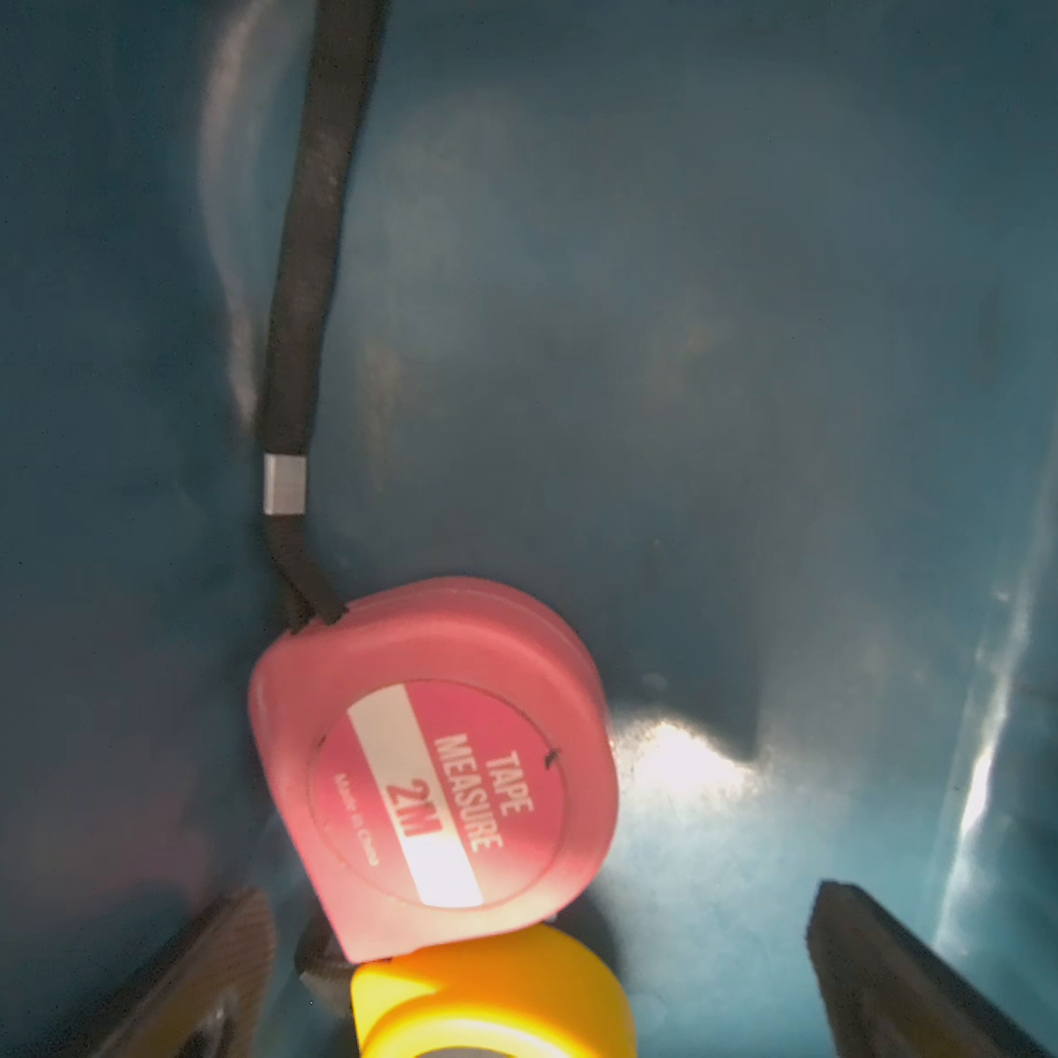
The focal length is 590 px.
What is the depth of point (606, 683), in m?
0.116
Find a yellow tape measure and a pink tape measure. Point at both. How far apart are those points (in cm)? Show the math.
Yellow tape measure: pixel (489, 1000), depth ≈ 11.7 cm
Pink tape measure: pixel (433, 769), depth ≈ 10.5 cm
Difference across the image ≈ 4.7 cm
Depth difference = 11.7 − 10.5 = 1.2 cm
Straight-line distance = √(difference across the image² + depth difference²) = √(4.7² + 1.2²) = 4.9 cm
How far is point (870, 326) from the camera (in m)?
0.091
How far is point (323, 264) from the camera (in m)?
0.094
